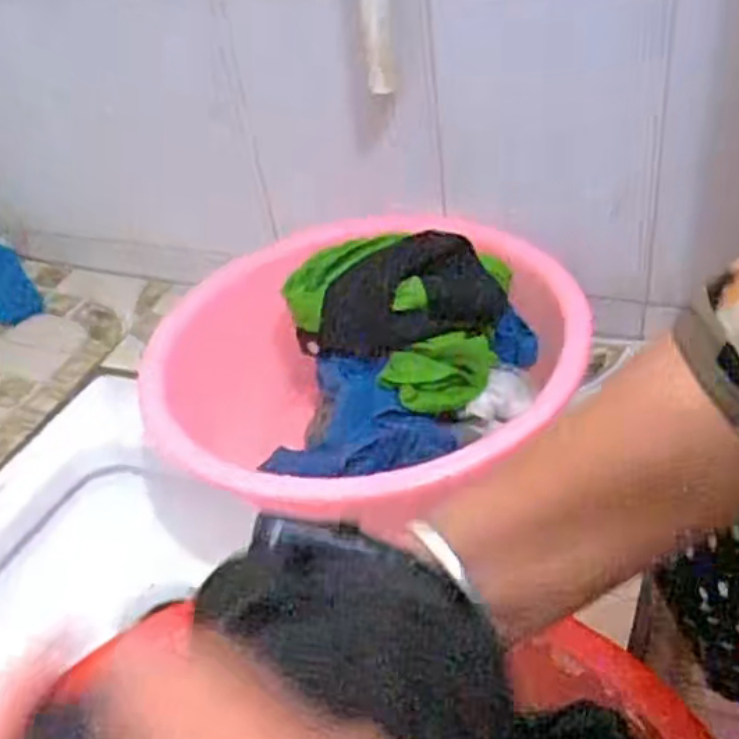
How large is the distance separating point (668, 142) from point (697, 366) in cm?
66.7

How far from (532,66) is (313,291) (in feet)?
1.018

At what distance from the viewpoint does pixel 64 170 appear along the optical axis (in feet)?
3.431

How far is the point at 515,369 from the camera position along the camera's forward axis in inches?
30.47

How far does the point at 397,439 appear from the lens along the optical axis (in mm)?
707

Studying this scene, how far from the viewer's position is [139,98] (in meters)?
0.949

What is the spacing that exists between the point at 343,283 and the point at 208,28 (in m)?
0.294

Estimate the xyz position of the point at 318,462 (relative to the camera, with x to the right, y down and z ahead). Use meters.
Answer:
(-0.041, 0.078, 0.716)

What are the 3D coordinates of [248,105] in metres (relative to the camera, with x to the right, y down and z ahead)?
(-0.128, -0.283, 0.948)

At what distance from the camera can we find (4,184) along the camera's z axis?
42.01 inches

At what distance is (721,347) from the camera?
316 mm

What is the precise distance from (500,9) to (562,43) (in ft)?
0.215

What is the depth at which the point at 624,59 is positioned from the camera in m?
0.795

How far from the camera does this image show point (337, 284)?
763 millimetres

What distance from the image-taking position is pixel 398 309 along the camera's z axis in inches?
29.24

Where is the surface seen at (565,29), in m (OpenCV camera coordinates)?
(0.176, -0.301, 0.771)
